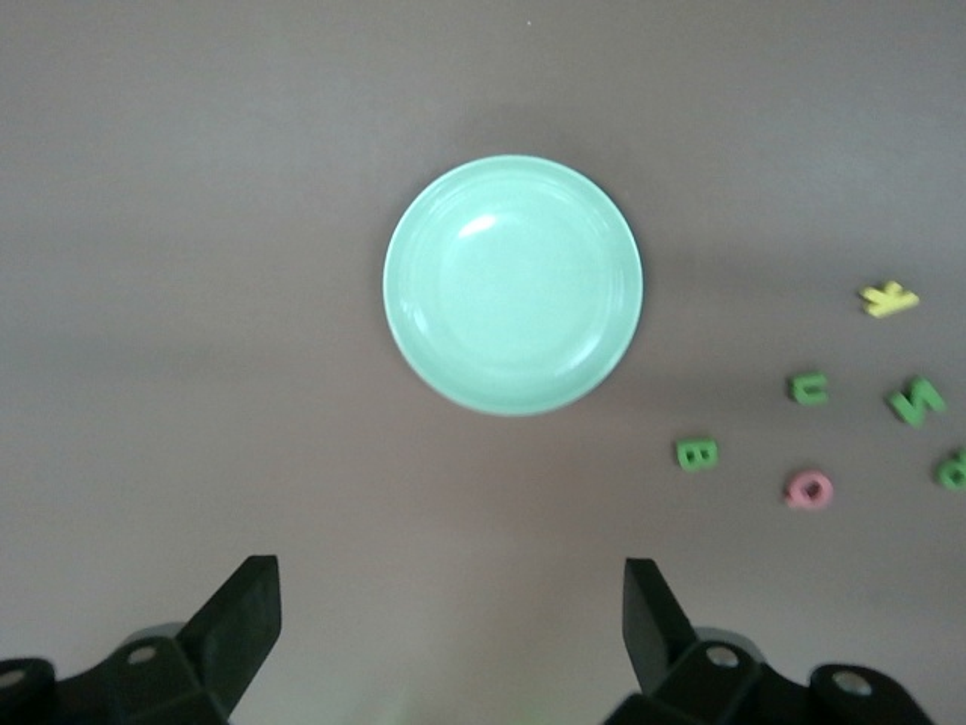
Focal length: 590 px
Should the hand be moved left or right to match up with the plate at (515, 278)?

Right

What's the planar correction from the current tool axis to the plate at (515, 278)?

Right by 3.2 cm / up by 10.7 cm

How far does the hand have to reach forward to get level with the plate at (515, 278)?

31.6 cm

